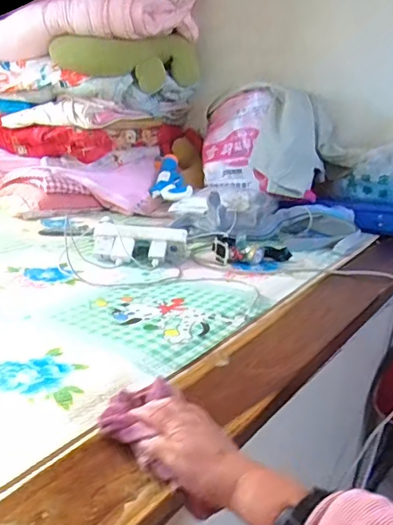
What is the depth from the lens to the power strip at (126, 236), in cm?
123.3
